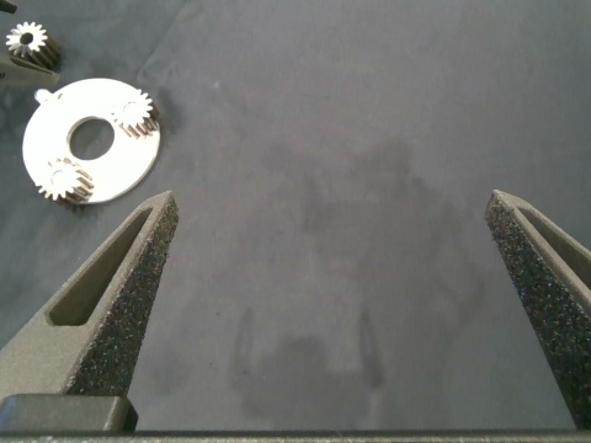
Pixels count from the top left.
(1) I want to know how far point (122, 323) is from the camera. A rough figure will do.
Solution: 9 centimetres
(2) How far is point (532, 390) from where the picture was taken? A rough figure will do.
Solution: 35 centimetres
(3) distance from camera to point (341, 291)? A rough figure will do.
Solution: 37 centimetres
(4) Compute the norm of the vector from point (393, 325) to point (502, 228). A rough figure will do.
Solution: 27 centimetres
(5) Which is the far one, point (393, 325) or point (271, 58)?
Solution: point (271, 58)
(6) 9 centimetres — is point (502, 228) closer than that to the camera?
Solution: no
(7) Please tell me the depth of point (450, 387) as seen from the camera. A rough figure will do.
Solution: 35 centimetres
